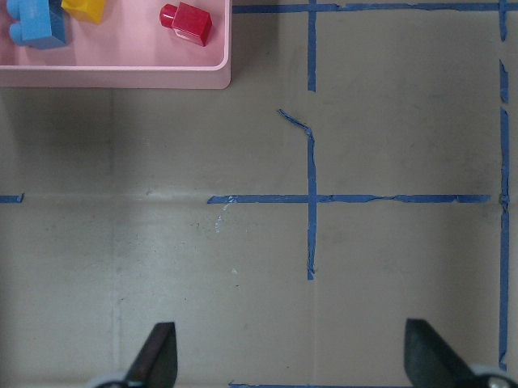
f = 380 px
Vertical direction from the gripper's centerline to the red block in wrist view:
up
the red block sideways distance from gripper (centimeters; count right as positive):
-9.4
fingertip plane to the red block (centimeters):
30.5
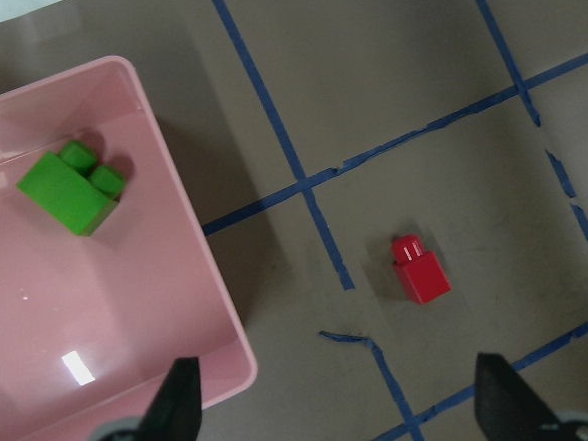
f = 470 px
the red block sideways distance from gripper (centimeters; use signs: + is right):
8.7
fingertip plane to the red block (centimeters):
24.5
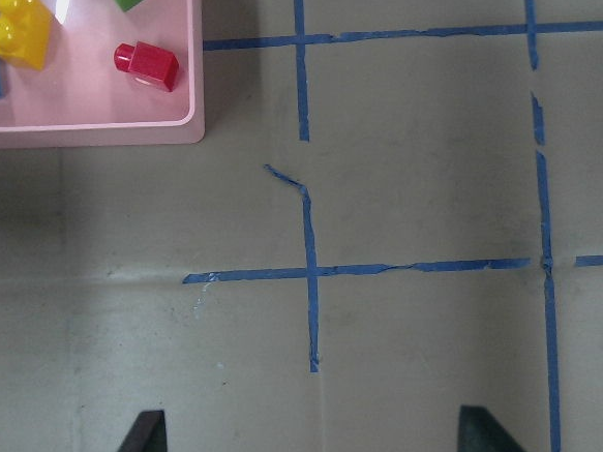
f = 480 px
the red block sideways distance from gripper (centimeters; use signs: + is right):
-13.0
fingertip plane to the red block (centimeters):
32.4
